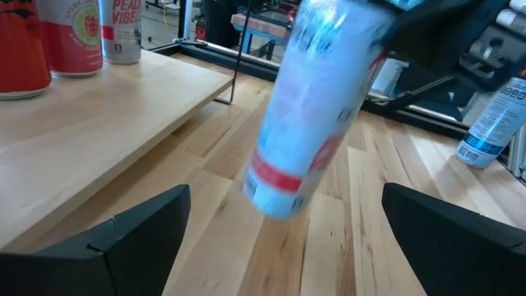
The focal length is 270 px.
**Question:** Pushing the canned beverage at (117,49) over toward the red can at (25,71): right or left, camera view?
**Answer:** Left

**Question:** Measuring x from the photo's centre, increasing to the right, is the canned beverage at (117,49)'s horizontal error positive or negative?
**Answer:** Negative

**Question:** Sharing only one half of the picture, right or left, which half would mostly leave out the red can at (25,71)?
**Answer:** Right

